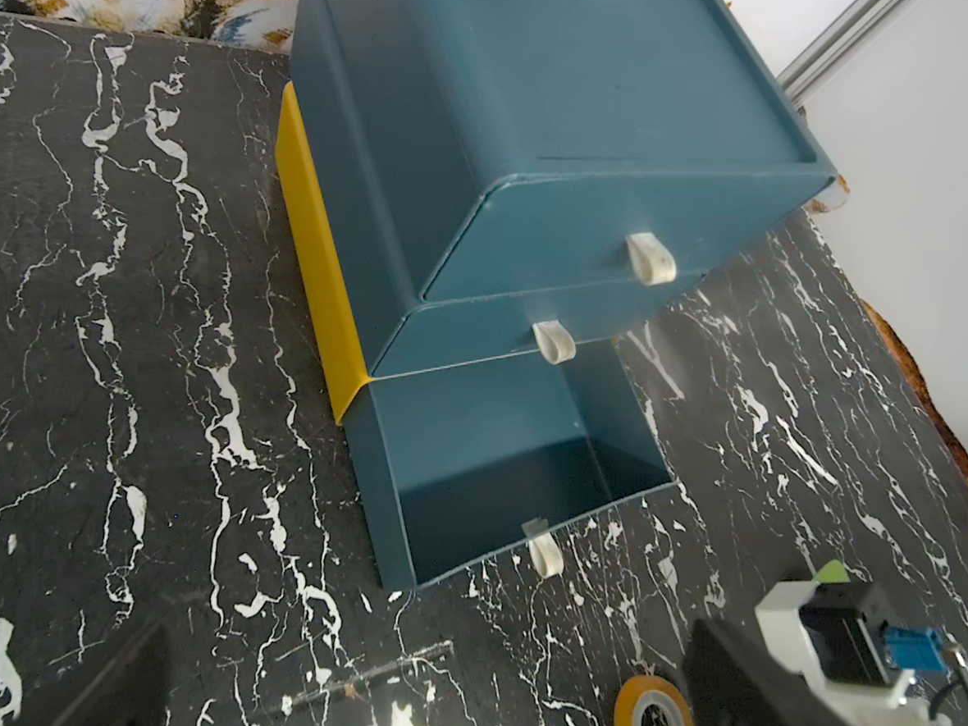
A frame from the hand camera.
### What's the move from fingertips to the yellow strip at pixel column 294, row 158, per gripper axis?
a: right 89 mm, up 24 mm, forward 302 mm
b: right 89 mm, down 24 mm, forward 302 mm
c: left 89 mm, up 24 mm, forward 302 mm
d: left 89 mm, down 24 mm, forward 302 mm
c

### how far is the hand from the bottom drawer at pixel column 490, row 445 at the finger tips
a: 56 mm
b: 166 mm
c: 97 mm
d: 286 mm
d

